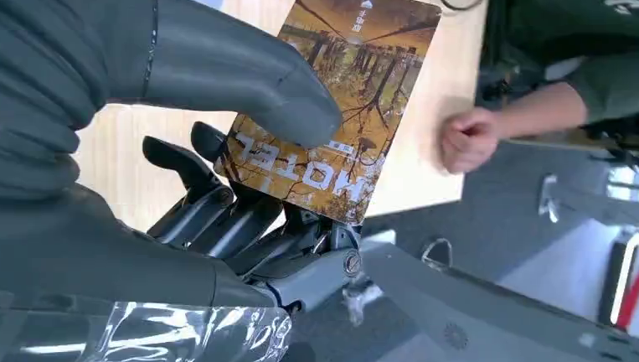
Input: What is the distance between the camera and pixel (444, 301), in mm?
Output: 1275mm
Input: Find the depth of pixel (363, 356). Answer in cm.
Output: 178.8cm
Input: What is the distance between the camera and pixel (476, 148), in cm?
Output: 51.1cm
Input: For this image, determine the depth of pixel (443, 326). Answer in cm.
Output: 126.1cm
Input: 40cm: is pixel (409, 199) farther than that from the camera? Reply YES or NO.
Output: YES
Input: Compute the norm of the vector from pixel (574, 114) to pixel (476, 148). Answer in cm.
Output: 23.7cm
